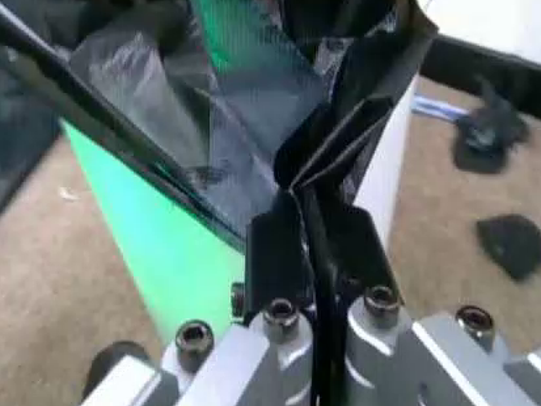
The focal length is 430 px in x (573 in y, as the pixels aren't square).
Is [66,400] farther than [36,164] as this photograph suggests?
No

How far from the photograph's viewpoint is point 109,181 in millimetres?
244

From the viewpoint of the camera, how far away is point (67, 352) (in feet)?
1.368

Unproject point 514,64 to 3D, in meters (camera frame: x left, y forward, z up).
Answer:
(-0.301, 0.534, 0.128)

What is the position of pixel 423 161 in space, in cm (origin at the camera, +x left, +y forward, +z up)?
(-18.6, 52.3, 3.8)

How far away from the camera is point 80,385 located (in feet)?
1.292

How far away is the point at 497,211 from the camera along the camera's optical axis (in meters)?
0.469

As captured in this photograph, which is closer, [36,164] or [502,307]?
[502,307]

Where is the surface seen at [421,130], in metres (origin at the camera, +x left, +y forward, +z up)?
(-0.193, 0.554, 0.070)

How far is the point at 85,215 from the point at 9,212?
4.35 inches

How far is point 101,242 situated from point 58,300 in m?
0.068

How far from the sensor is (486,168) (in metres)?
0.507

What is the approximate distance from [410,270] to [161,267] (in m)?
0.274

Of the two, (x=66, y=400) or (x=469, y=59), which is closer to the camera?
(x=66, y=400)

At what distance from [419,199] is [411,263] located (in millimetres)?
73

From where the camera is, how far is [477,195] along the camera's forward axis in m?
0.484

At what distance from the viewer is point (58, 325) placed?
0.436 metres

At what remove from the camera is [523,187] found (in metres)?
0.484

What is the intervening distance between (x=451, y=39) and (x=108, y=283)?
0.488 m

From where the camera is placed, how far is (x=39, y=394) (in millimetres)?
393

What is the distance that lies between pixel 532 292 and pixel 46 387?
0.467 meters
